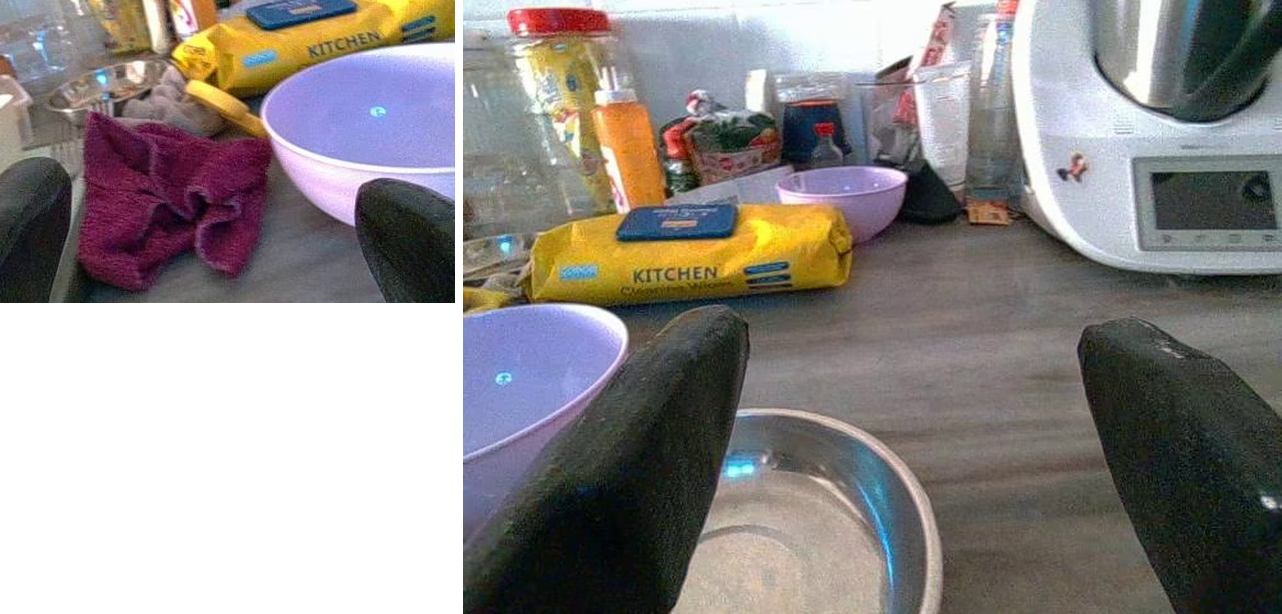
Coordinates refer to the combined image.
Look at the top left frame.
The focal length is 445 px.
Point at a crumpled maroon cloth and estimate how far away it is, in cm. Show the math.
Location: (168, 197)
Edges: (84, 197), (261, 224)
Size in pixels = √((261 - 84)² + (224 - 197)²) = 179 px
True size ≈ 10.0 cm
Distance = focal length × true size / size in pixels = 445 × 10.0 / 179 = 24.9 cm
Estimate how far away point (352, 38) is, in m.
0.361
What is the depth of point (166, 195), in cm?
24.2
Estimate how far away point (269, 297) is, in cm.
19.9
